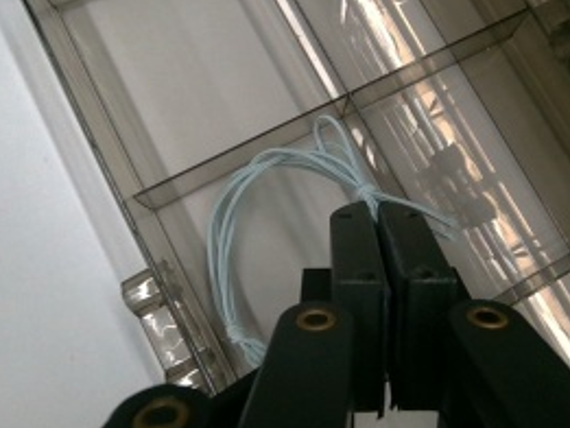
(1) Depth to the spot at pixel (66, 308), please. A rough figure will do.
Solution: 14 cm
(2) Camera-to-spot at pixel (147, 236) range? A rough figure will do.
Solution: 14 cm
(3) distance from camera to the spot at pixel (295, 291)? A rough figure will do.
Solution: 14 cm
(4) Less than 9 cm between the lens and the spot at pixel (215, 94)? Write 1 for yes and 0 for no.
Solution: 0
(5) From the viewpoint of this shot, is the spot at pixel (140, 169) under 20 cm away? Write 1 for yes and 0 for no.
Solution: 1
